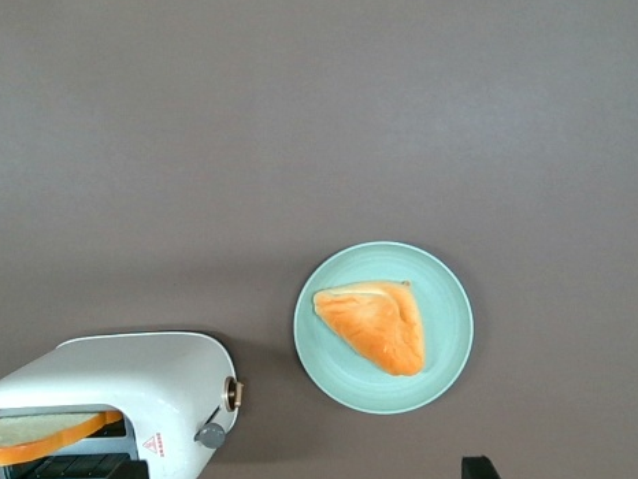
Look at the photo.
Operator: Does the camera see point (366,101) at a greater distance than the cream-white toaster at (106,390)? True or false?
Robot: true
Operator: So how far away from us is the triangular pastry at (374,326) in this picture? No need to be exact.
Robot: The picture puts the triangular pastry at (374,326) at a depth of 56 centimeters.
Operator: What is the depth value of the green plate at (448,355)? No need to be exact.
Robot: The green plate at (448,355) lies at roughly 59 centimeters from the camera.
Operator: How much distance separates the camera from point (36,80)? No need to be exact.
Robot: From where the picture was taken, point (36,80) is about 63 centimeters away.
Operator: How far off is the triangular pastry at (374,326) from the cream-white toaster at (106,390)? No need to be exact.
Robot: Between the cream-white toaster at (106,390) and the triangular pastry at (374,326), the distance is 27 centimeters.
